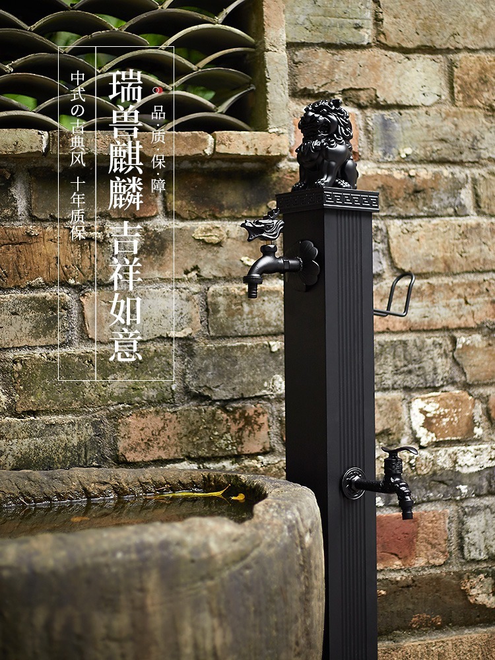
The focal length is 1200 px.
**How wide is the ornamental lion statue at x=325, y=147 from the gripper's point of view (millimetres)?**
70 mm wide.

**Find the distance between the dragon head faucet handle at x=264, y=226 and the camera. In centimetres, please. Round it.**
Somewhere near 153 cm.

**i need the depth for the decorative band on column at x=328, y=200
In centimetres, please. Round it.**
Its depth is about 150 cm.

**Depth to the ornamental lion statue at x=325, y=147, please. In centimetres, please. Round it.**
Estimated at 152 cm.

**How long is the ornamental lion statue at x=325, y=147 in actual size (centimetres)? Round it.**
Roughly 11 cm.

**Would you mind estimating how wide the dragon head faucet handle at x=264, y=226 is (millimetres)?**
Maybe 30 mm.

